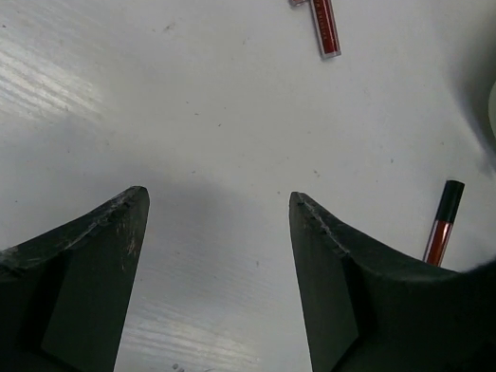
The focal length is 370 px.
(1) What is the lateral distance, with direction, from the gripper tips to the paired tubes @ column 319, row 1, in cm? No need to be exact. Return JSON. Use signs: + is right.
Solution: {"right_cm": 6}
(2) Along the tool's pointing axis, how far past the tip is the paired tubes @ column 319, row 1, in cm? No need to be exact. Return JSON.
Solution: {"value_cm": 16}
